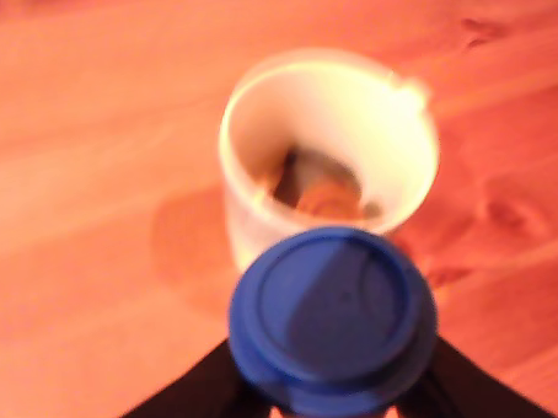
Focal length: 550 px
* **the dark blue coffee capsule physical width:** 3 cm
* **lens-to-dark blue coffee capsule distance:** 9 cm
